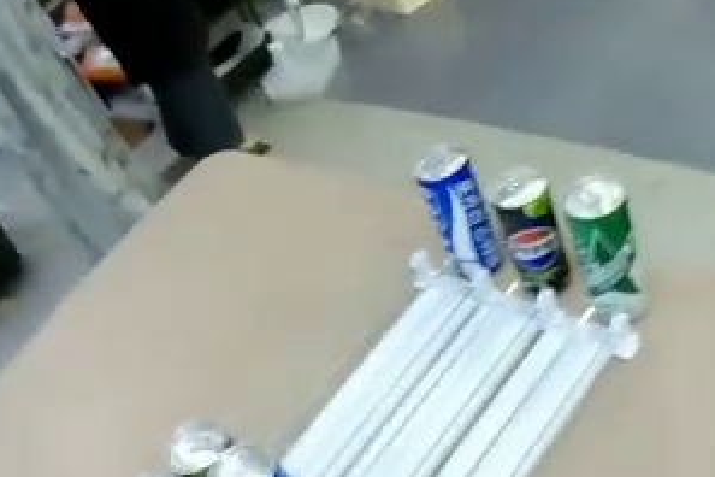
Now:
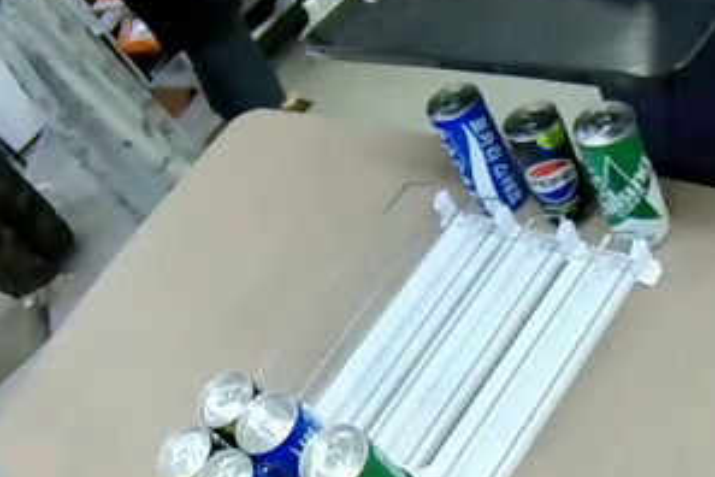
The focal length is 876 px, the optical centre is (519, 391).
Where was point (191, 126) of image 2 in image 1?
[147, 159]
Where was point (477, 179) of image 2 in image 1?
[457, 241]
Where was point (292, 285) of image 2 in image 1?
[262, 334]
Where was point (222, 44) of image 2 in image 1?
[187, 80]
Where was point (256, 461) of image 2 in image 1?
out of view
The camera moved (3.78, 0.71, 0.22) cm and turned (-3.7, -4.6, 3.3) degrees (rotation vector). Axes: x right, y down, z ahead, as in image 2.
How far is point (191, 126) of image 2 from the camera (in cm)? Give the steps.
Match in image 1: (147, 159)
Lens distortion: too large to triangulate
Depth ≈ 310.6 cm
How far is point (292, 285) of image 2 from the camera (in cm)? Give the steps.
Match in image 1: (262, 334)
Lens distortion: too large to triangulate
Depth ≈ 90.0 cm
